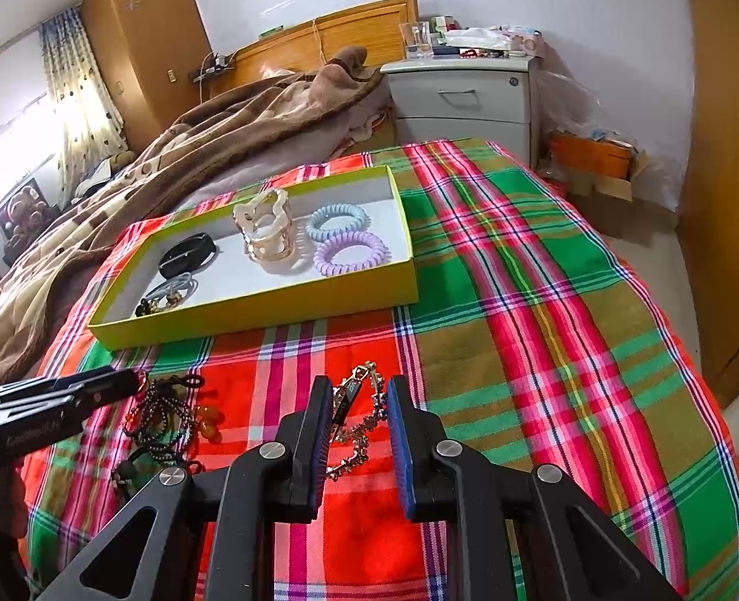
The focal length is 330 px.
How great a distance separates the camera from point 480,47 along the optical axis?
703 millimetres

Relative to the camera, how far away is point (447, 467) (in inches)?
2.86

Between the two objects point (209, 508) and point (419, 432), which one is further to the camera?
point (419, 432)

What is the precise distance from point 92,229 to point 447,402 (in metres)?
1.006

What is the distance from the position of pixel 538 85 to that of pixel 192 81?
1955mm

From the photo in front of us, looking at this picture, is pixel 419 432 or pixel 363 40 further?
pixel 363 40

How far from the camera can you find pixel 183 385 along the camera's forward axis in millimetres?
188

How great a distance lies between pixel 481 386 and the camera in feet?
0.509

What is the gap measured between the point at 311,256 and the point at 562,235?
20.0 cm

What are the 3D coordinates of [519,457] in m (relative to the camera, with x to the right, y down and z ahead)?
(0.068, 0.070, 0.125)

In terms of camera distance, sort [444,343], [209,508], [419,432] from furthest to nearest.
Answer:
1. [444,343]
2. [419,432]
3. [209,508]

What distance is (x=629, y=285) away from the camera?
0.563ft

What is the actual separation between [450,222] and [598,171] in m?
0.927

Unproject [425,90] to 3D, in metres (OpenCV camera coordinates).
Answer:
(0.154, -0.562, 0.752)

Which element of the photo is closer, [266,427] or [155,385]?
[266,427]

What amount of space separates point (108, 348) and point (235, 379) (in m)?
0.160

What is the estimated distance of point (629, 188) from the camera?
75.7cm

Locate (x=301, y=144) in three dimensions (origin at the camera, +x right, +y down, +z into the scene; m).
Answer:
(-0.150, -0.348, 0.671)

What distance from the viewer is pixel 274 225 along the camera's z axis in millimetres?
239

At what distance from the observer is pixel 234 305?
7.68 inches

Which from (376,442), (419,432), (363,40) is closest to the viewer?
(419,432)

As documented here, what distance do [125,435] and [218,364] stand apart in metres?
0.090

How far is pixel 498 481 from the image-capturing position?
6.5 cm
